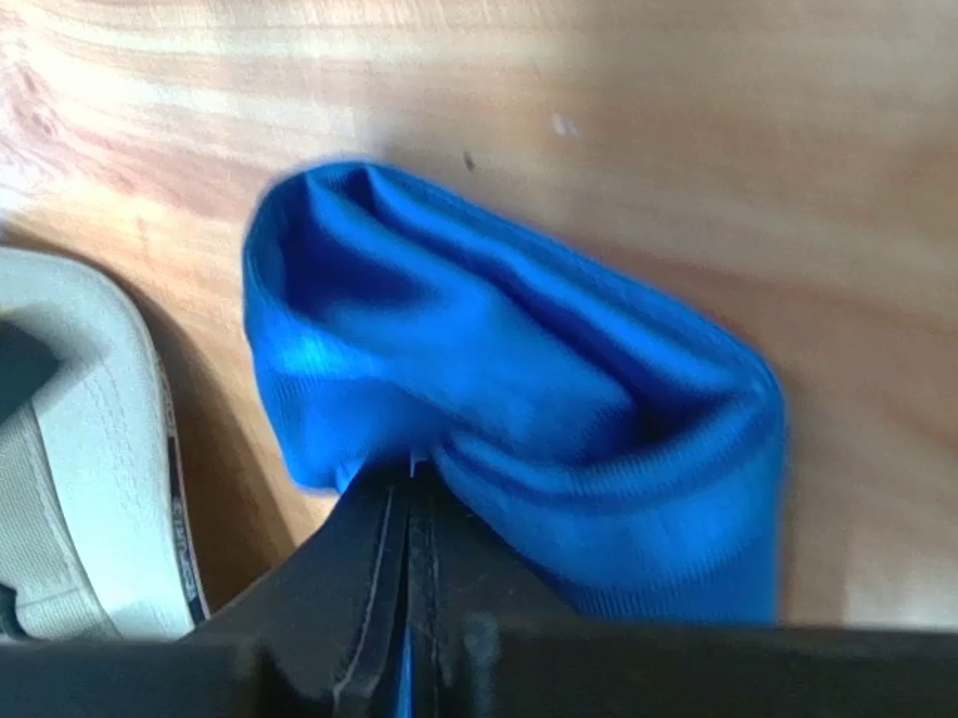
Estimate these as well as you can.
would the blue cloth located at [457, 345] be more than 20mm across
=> yes
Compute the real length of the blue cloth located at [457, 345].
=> 71mm
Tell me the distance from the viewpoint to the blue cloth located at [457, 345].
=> 113mm
